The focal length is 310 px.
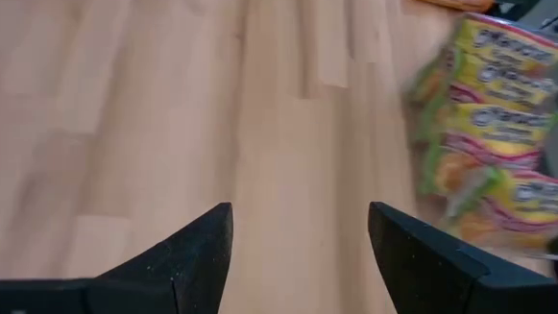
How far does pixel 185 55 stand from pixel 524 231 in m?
0.406

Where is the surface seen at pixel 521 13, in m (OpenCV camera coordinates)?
(0.415, -0.245, 0.538)

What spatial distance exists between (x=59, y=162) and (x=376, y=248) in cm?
29.9

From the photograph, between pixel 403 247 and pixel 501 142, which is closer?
pixel 403 247

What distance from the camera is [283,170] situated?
13.23 inches

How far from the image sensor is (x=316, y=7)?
438 mm

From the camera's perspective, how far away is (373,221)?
103 mm

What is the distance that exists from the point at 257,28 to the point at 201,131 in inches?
6.43

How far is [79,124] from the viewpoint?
301 millimetres

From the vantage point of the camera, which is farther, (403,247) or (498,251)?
(498,251)

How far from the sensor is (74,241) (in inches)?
10.38

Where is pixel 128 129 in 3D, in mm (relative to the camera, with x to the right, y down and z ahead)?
(-152, -28, 311)

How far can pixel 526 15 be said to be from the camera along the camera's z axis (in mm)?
544

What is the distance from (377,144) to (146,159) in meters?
0.262

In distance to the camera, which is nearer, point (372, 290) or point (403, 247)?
point (403, 247)

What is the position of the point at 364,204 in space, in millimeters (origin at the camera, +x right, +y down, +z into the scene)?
(94, 52, 345)

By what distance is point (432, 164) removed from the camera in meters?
0.349

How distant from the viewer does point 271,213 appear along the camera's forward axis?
0.315 m

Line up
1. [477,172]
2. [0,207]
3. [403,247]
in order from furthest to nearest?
[477,172], [0,207], [403,247]

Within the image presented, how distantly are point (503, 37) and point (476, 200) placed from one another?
0.606 feet

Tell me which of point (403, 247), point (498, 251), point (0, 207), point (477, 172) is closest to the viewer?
point (403, 247)

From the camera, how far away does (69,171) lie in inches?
11.14

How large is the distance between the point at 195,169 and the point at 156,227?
0.066 meters
